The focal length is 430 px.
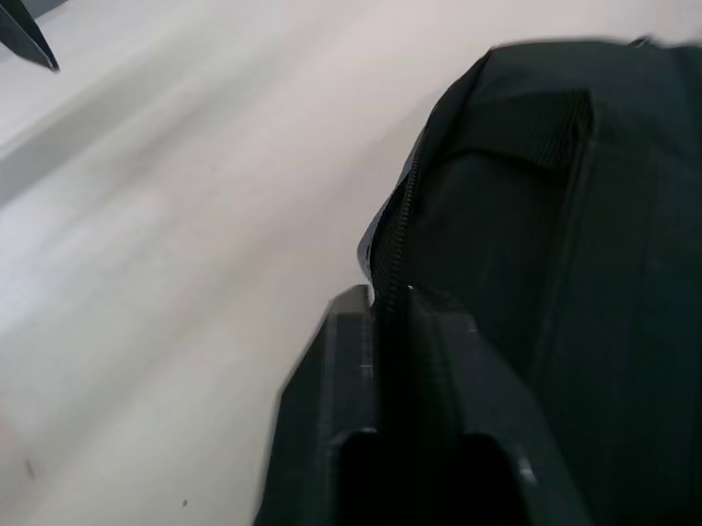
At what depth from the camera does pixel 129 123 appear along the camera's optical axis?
0.327 metres

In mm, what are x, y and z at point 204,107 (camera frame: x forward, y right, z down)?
(319, -108, -114)

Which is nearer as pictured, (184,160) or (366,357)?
(366,357)

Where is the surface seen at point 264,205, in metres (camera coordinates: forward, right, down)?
(0.251, -0.050, -0.032)

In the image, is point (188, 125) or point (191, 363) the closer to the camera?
point (191, 363)

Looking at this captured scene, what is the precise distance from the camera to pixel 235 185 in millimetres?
265

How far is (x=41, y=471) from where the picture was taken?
18.6cm

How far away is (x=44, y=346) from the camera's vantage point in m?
0.223

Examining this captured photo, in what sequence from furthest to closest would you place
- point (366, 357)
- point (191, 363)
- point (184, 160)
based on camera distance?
point (184, 160) > point (191, 363) > point (366, 357)

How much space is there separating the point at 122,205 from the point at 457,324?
0.870ft

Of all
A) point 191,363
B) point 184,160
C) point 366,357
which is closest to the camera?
point 366,357

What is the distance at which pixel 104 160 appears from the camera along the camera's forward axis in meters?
0.306

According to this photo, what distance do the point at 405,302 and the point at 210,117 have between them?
27.7 cm

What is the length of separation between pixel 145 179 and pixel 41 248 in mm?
76

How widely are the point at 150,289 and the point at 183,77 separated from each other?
207 millimetres

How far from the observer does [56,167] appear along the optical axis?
1.026ft

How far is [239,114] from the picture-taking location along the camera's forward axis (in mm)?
305

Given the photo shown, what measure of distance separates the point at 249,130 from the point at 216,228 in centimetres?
8.3

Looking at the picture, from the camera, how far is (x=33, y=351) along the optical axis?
0.222 m

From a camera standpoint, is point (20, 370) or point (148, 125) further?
point (148, 125)

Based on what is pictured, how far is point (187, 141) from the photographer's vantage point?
0.984ft

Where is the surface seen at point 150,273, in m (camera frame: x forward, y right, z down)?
(0.237, -0.110, 0.007)

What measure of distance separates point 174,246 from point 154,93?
0.171m
